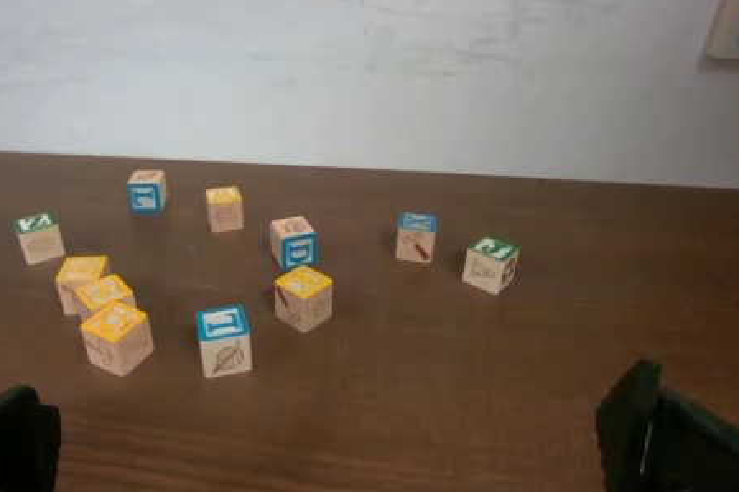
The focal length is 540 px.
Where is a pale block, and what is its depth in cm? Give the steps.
Location: (302, 285)
Edges: (304, 267), (304, 331)
Size in pixels = 331 - 267 = 64 px
True size ~ 4.4 cm
Distance from the camera = focal length * true size / size in pixels = 540 * 4.4 / 64 = 37.1 cm
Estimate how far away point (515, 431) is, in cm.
29.9
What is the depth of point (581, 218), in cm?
52.0
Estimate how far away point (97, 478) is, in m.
0.272
